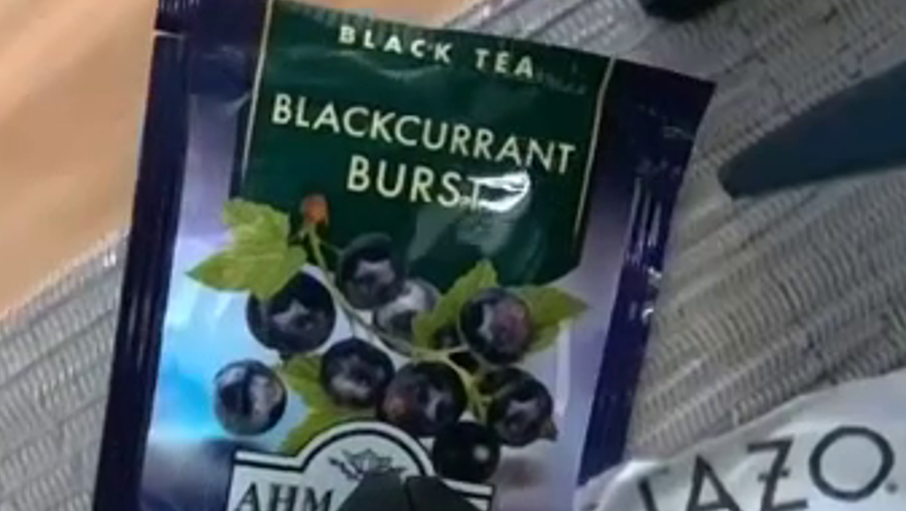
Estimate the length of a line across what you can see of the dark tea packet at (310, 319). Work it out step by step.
True span ≈ 6.4 cm
Endpoints: (124, 286), (634, 378)
Span in the image = √((634 - 124)² + (378 - 286)²) = 518 px
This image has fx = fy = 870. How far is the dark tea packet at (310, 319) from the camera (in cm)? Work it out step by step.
Depth = focal length · true span / span in the image = 870 · 6.4 / 518 = 10.7 cm
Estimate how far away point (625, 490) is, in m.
0.109
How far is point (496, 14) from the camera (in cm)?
10.6
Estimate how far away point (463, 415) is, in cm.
10.7
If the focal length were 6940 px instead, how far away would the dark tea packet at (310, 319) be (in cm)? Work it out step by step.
Depth = focal length · true span / span in the image = 6940 · 6.4 / 518 = 85.7 cm
